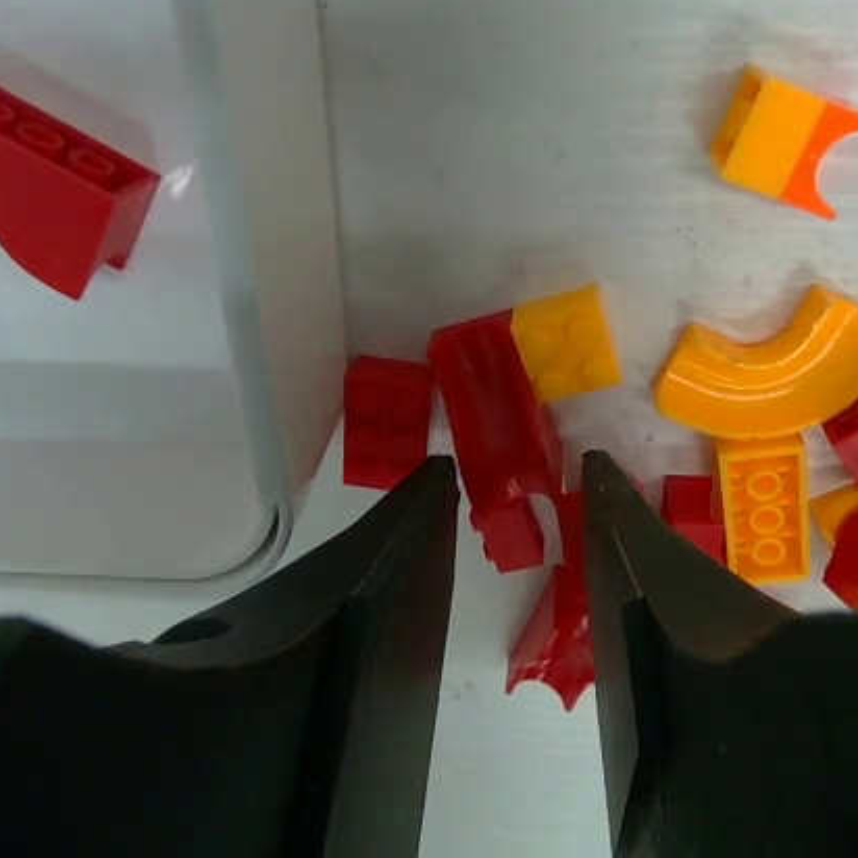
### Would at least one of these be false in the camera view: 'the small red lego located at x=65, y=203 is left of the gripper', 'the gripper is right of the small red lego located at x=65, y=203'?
No.

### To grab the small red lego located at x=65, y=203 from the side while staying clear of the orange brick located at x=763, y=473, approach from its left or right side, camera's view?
Left.

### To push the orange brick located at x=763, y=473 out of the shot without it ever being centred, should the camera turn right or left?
Left.

